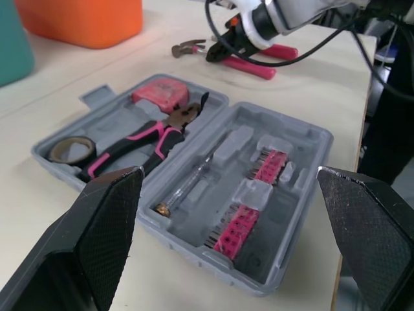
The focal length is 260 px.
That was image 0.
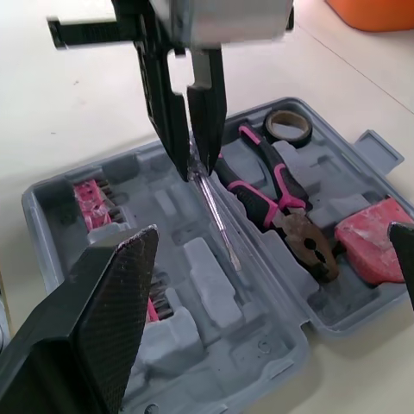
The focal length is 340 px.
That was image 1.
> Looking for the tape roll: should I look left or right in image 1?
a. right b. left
a
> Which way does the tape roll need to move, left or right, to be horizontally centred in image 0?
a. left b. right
b
